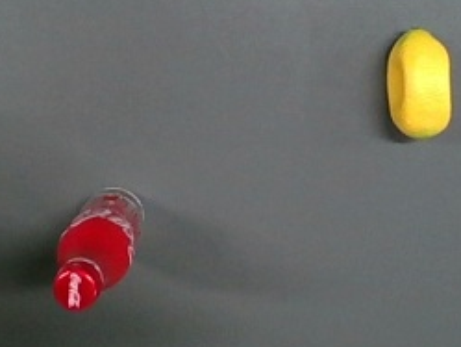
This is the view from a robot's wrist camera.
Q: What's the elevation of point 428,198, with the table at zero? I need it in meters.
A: 0.000 m
